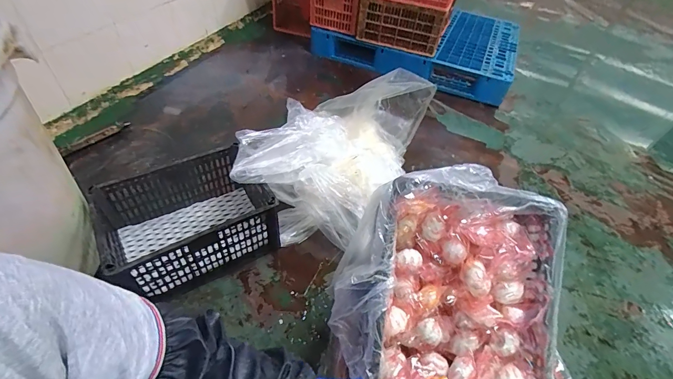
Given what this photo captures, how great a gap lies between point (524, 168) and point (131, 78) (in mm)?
1847

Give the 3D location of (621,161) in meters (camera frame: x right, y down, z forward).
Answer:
(1.322, -0.131, 1.524)

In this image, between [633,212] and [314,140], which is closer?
[314,140]

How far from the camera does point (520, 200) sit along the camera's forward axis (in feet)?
1.93

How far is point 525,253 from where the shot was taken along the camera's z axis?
0.59 metres

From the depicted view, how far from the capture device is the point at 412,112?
50.27 inches

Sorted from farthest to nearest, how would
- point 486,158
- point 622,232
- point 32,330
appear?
1. point 486,158
2. point 622,232
3. point 32,330

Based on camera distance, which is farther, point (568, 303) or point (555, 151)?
point (555, 151)

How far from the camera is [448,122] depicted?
5.418 ft

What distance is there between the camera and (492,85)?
1.71 m

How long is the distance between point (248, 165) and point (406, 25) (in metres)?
1.24

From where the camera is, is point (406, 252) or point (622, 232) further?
point (622, 232)

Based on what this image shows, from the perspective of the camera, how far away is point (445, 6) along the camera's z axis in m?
1.56

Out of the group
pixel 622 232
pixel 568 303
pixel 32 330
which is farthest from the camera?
pixel 622 232

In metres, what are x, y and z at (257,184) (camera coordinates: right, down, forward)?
(-0.232, -0.015, 0.961)

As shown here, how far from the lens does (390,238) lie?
57.2 cm

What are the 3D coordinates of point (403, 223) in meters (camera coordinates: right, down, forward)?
(0.130, 0.067, 0.636)

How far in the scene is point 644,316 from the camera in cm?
103.0

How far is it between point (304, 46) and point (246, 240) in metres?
1.60

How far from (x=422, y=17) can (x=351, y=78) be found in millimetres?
467

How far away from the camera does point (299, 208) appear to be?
1160 millimetres

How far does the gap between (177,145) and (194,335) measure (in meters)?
1.24

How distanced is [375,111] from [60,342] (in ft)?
4.15
